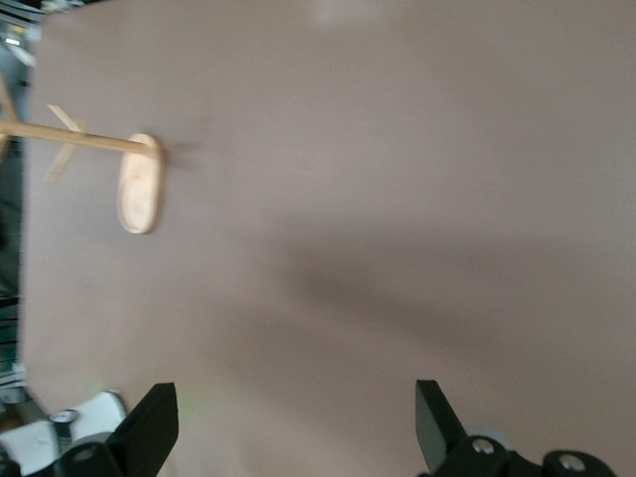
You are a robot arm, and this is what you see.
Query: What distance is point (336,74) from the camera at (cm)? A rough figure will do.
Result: 58 centimeters.
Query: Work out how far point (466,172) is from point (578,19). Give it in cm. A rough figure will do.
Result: 18 centimeters.
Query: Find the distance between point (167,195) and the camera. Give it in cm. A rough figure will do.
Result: 86 centimeters.
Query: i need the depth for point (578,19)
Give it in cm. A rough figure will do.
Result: 40 centimeters.
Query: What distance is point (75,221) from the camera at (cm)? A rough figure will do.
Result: 114 centimeters.
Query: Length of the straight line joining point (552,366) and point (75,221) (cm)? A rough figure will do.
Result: 119 centimeters.
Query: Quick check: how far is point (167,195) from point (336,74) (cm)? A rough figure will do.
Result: 46 centimeters.
